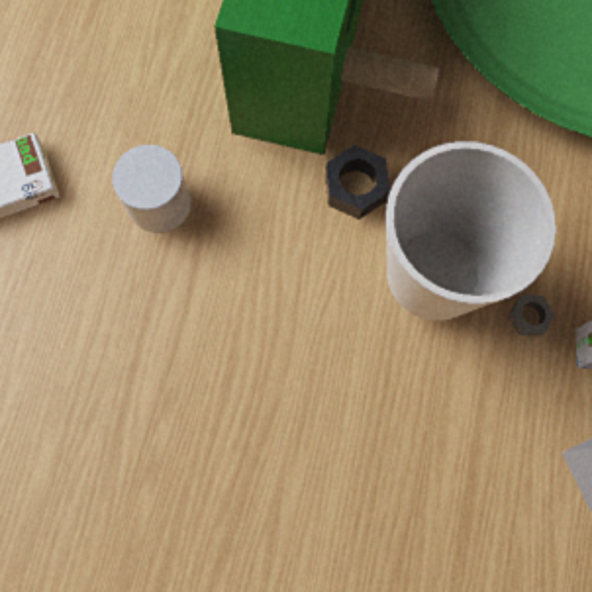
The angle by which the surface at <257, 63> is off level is 90 degrees.
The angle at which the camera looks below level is 77 degrees.
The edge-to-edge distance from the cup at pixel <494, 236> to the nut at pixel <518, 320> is 1.7 cm.
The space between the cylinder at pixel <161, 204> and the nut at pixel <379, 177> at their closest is 7.4 cm.
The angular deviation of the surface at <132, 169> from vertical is 90 degrees.
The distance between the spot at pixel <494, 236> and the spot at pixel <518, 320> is 4.8 cm.
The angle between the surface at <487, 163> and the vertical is 7 degrees.
